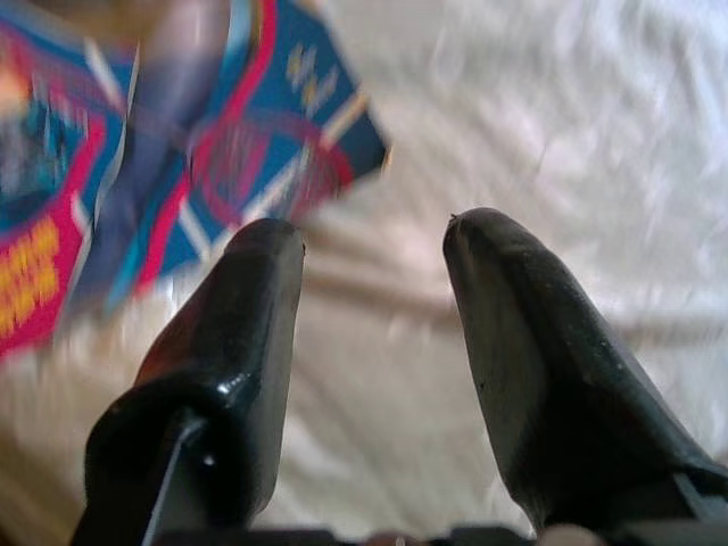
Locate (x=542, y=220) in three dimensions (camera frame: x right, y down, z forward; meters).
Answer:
(0.077, -0.021, 0.197)

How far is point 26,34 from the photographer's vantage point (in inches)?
4.53

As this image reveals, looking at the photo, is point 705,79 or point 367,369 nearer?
point 367,369

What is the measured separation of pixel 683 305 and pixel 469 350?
0.198 meters

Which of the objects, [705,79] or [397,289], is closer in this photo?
[397,289]

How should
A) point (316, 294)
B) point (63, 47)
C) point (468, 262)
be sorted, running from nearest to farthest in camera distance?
point (468, 262)
point (63, 47)
point (316, 294)

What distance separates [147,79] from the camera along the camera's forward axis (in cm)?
12.5

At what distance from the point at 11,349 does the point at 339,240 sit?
9.9 cm

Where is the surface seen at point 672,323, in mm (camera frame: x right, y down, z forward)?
(157, 27, 229)

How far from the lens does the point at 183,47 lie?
12.8 centimetres

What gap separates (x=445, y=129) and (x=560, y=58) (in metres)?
0.073

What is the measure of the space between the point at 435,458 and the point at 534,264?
13.1cm

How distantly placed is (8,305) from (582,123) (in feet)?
0.739

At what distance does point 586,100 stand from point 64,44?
0.663 feet

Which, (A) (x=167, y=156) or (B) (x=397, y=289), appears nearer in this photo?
(A) (x=167, y=156)

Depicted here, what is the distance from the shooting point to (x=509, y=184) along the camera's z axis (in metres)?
0.189

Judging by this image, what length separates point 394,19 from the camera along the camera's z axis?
165 mm

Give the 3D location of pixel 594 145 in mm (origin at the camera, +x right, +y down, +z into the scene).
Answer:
(107, -58, 210)

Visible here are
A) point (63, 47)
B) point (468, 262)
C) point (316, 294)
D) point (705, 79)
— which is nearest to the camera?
point (468, 262)

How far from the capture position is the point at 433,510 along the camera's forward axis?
0.177 metres

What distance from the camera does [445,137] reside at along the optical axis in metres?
0.176

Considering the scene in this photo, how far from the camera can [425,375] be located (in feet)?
0.573

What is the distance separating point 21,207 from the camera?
0.381 ft
